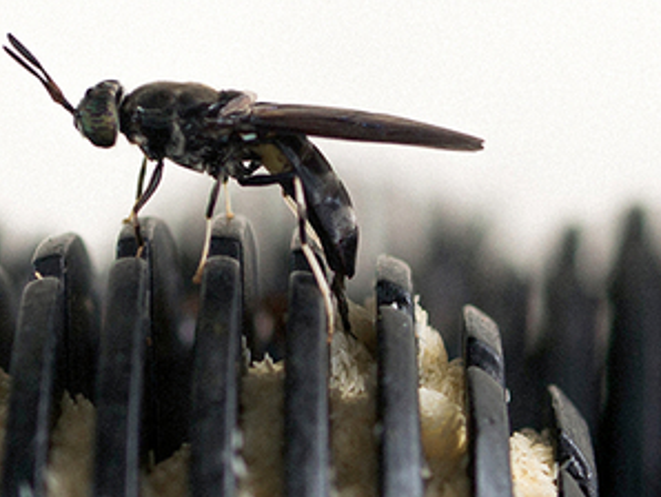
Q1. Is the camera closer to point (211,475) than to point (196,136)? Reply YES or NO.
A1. YES.

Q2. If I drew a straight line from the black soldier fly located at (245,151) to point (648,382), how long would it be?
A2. 1.1 in.

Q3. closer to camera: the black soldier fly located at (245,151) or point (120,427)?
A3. Point (120,427).

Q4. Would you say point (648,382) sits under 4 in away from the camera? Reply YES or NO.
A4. YES.

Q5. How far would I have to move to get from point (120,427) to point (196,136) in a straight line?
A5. 0.9 in.

